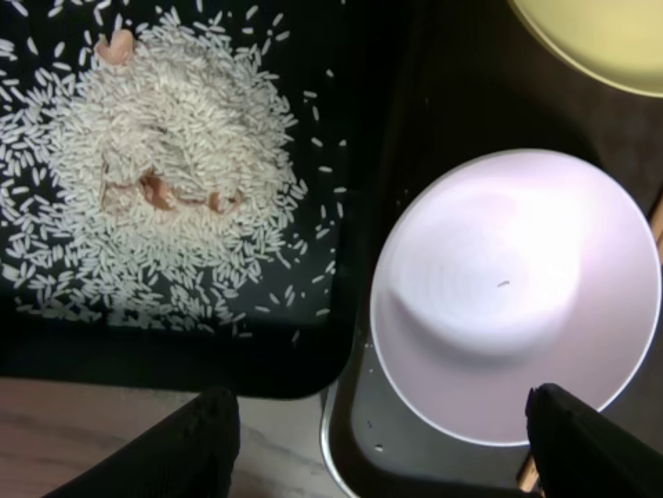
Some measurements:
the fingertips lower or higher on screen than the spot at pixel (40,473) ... higher
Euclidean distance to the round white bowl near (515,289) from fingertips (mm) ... 144
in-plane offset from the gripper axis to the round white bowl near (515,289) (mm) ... 67 to the right, 43 down
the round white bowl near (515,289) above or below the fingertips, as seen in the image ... above
